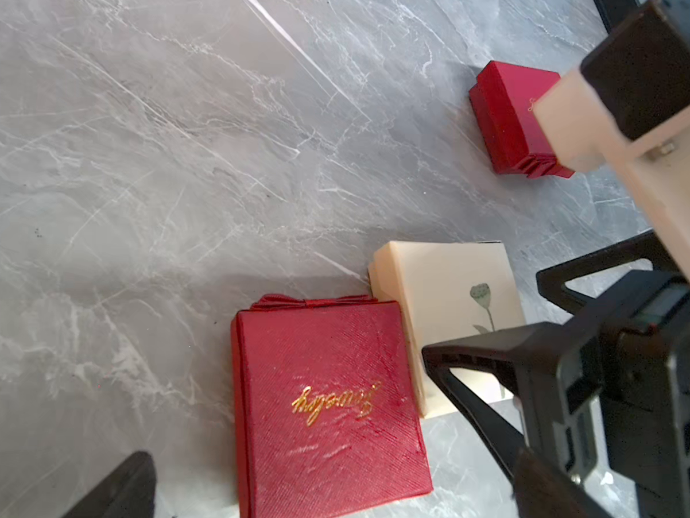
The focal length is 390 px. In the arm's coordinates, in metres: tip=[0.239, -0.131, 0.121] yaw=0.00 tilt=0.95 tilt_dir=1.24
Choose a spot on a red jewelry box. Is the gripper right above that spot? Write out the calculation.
Red jewelry box: pixel (328, 433)
Spot straight below the gripper: (264, 453)
Gap right in the picture ≈ 0.028 m
Gap up in the picture ≈ 0.007 m
Picture right, in the arm's axes = (cos(yaw), sin(yaw)) = (cos(0.00), sin(0.00)) = (1.000, 0.000)
Picture up, in the arm's axes = (-sin(yaw), cos(yaw)) = (0.000, 1.000)
Move = gap right × picture right + gap up × picture up = 0.028 × (1.000, 0.000) + 0.007 × (0.000, 1.000) = (0.028, 0.007) m
New position = tip + move = (0.239, -0.131) + (0.028, 0.007) = (0.267, -0.124) m
Length of the move = √(0.028² + 0.007²) = 0.029 m
Lined up (within 0.02 m)? 0.029 ≥ 0.02, so no
